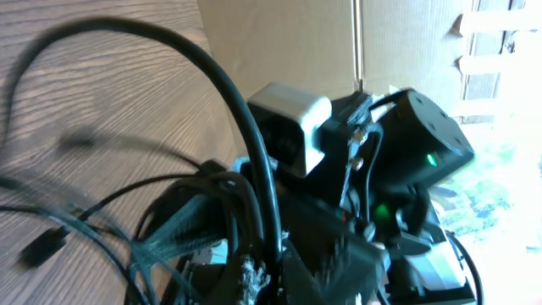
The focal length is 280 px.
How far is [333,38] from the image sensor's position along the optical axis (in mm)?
796

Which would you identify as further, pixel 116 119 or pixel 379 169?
pixel 116 119

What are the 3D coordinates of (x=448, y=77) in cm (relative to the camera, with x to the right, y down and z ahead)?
(53.6, -22.9, 82.7)

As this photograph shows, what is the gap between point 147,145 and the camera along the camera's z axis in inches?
18.09

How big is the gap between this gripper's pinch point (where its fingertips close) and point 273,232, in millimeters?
16

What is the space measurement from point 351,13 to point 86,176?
74.8 cm

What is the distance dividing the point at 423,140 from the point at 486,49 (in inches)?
32.95

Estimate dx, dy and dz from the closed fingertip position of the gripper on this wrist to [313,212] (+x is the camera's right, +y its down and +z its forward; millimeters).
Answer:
(26, 1, 67)

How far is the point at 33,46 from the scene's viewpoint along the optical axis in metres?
0.283

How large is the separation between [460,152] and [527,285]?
1564 millimetres

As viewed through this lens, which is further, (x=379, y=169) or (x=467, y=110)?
(x=467, y=110)

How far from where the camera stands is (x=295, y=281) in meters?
0.063

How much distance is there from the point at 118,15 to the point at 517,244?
60.74 inches

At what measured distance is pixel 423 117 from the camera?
0.631 ft

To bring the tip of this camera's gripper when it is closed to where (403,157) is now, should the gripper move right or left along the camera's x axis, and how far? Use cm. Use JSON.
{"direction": "right", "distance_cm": 9.7}

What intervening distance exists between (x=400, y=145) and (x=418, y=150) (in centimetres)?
1.3

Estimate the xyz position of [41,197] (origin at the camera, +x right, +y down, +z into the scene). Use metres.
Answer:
(-0.229, 0.045, 0.272)

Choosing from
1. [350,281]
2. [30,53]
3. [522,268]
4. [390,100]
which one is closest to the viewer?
[350,281]

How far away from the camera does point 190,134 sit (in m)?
0.627

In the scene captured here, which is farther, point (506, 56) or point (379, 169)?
point (506, 56)

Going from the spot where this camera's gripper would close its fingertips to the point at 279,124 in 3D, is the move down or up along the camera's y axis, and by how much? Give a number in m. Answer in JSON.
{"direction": "up", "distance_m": 0.048}

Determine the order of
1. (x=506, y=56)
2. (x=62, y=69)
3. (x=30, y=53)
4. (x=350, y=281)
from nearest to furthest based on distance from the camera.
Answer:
(x=350, y=281), (x=30, y=53), (x=62, y=69), (x=506, y=56)

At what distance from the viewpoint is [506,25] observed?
2.469ft

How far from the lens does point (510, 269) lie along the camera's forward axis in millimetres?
1188

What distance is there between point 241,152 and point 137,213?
621 millimetres

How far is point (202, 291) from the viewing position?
44.1 centimetres

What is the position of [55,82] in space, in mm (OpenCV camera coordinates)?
(-240, -78, 302)
